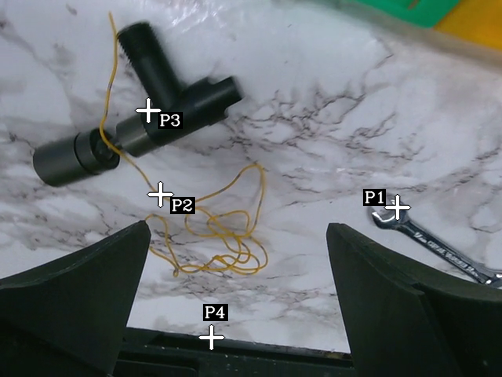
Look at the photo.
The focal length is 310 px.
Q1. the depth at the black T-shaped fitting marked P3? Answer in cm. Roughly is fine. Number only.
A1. 17

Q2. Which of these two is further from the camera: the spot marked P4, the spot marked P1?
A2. spot marked P4

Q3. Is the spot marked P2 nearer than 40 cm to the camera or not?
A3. yes

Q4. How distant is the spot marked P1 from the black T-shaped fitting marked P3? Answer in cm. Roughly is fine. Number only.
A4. 18

